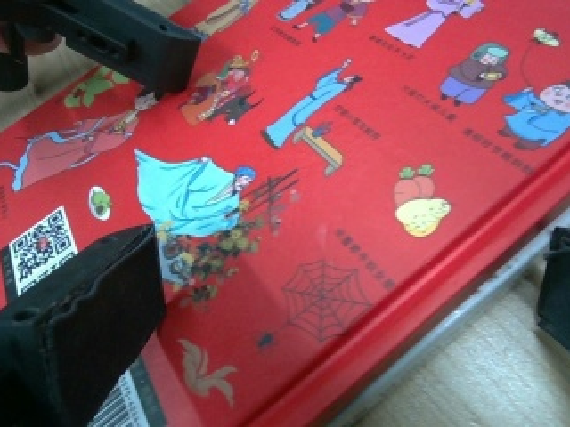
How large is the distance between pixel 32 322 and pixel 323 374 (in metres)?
0.052

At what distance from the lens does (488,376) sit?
90mm

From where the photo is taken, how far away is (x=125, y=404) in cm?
8.9

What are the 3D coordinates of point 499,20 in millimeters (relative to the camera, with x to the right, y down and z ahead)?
(63, -57, 108)

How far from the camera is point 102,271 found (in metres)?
0.069

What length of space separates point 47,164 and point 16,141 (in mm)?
30

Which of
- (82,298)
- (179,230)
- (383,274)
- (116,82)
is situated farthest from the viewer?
(116,82)

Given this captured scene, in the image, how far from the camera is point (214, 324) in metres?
0.091

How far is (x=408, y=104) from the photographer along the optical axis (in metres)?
0.104

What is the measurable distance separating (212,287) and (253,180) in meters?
0.032

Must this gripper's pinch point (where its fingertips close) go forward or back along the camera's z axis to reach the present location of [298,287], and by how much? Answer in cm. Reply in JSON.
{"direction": "back", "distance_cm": 2.3}

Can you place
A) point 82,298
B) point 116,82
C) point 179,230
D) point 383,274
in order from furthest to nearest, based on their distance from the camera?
point 116,82 > point 179,230 > point 383,274 > point 82,298

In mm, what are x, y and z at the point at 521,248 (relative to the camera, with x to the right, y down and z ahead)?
(53, 8, 83)

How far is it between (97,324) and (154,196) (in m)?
0.061

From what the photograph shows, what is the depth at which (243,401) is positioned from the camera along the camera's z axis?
80 millimetres

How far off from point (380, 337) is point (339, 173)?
0.042 m

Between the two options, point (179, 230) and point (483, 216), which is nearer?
point (483, 216)

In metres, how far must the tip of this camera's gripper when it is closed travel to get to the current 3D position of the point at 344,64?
0.054

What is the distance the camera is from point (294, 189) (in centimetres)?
10.3

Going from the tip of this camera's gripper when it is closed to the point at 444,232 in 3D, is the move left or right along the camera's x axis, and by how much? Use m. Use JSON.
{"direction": "right", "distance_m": 0.017}

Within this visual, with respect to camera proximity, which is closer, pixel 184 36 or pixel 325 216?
pixel 325 216

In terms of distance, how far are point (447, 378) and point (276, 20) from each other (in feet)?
0.436

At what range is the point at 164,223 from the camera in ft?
0.372

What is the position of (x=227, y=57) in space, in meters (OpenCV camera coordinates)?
(-0.021, -0.057, 0.144)

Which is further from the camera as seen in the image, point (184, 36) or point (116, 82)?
point (116, 82)

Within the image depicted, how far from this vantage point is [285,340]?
0.083 meters

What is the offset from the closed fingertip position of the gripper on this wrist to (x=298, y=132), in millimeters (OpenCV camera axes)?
(-14, -30, 1)
